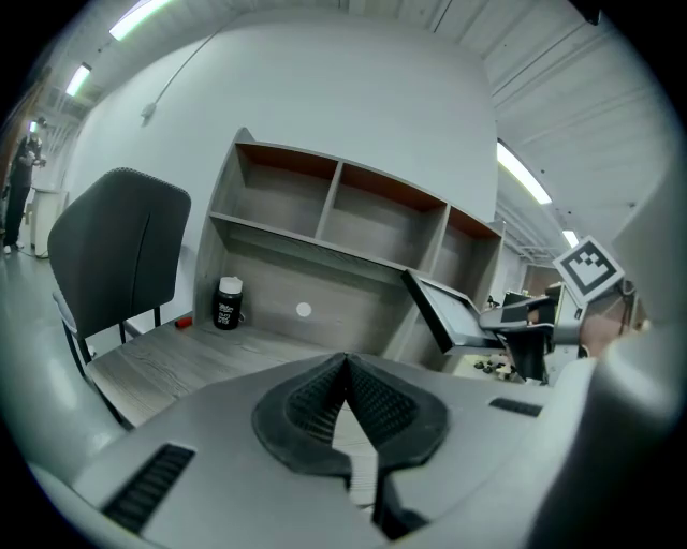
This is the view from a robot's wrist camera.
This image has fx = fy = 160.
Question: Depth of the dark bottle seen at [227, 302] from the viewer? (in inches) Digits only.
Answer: 16.3

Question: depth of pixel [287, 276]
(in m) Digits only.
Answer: 0.507

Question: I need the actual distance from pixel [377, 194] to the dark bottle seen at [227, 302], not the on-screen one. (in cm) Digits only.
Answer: 57.0

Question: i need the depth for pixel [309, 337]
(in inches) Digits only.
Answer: 21.2

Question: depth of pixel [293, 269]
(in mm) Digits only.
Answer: 506

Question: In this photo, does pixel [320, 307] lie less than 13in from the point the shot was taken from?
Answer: No.

